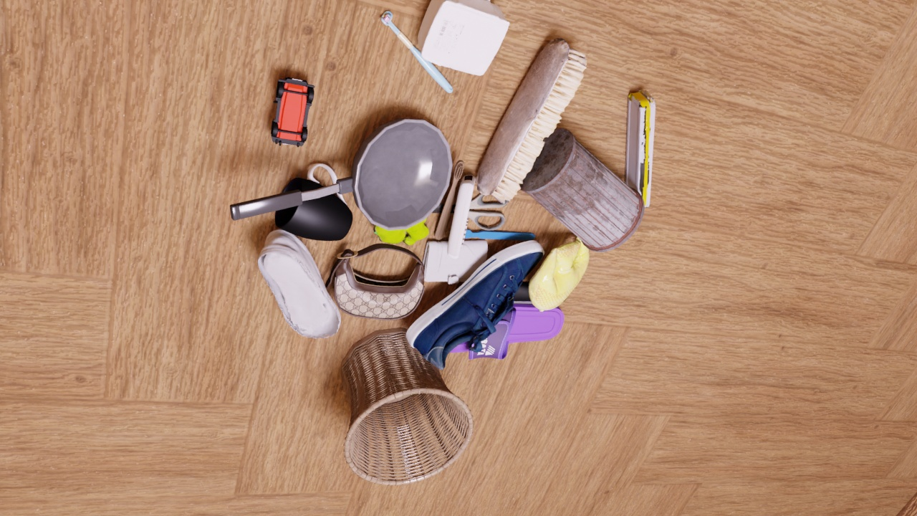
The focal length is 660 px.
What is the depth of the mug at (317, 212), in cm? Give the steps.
Edges: (274, 215), (352, 215)
Actual span parallel to the image plane ≈ 12.1 cm
Apparent span = 352 − 274 = 78 px
Depth = focal length × actual span / apparent span = 660 × 12.1 / 78 = 102.4 cm
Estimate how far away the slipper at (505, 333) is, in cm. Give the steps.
Edges: (451, 352), (559, 308)
Actual span parallel to the image plane ≈ 22.3 cm
Apparent span = √((559 − 451)² + (352 − 308)²) = 117 px
Depth = focal length × actual span / apparent span = 660 × 22.3 / 117 = 125.8 cm
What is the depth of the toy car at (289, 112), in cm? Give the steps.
Edges: (297, 78), (287, 145)
Actual span parallel to the image plane ≈ 9.6 cm
Apparent span = √((297 − 287)² + (145 − 78)²) = 68 px
Depth = focal length × actual span / apparent span = 660 × 9.6 / 68 = 93.2 cm
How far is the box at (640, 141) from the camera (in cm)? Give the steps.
Edges: (647, 93), (644, 206)
Actual span parallel to the image plane ≈ 19.6 cm
Apparent span = √((647 − 644)² + (206 − 93)²) = 113 px
Depth = focal length × actual span / apparent span = 660 × 19.6 / 113 = 114.5 cm
